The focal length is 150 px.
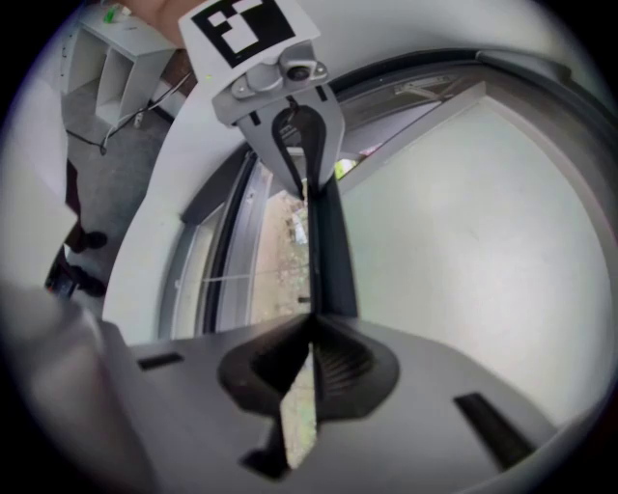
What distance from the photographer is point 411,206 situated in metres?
0.318

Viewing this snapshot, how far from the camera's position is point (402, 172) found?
36.1 cm

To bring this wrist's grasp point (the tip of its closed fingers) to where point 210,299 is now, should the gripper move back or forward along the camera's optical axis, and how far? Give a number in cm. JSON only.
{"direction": "forward", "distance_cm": 10.3}

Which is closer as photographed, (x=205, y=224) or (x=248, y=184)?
(x=248, y=184)

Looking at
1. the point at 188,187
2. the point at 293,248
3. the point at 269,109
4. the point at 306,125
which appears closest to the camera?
the point at 269,109

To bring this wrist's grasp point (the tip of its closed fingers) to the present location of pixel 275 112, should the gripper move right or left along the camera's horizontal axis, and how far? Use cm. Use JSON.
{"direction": "left", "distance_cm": 2.6}

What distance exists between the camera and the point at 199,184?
55.6 centimetres

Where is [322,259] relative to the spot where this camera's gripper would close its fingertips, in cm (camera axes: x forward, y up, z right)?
(2.6, 3.7, 1.6)

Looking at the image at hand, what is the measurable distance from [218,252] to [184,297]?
0.673 metres

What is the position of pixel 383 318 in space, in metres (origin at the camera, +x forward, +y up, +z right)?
(0.295, -0.179, 0.165)

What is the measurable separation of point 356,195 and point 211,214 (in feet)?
2.428

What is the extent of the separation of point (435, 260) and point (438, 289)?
0.059m

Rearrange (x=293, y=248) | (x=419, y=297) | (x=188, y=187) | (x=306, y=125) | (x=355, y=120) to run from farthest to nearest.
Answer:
(x=293, y=248) → (x=188, y=187) → (x=355, y=120) → (x=419, y=297) → (x=306, y=125)

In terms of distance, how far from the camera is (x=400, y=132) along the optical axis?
32.6cm

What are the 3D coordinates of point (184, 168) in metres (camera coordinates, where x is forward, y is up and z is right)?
(0.461, 0.314, -0.544)

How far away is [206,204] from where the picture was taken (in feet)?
2.074

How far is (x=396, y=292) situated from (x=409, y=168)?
0.340 metres

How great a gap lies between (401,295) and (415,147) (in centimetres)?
42.2

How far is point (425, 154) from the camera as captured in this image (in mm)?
308

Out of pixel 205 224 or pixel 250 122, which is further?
pixel 205 224

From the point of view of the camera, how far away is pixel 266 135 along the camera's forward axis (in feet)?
0.371

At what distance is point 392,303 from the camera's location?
29.2 cm

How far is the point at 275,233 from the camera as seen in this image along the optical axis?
177.3cm

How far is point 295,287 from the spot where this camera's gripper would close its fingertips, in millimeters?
1609

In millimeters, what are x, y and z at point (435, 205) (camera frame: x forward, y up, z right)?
(270, 85, 283)

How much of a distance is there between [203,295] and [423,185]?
539 mm

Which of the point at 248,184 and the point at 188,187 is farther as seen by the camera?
the point at 188,187
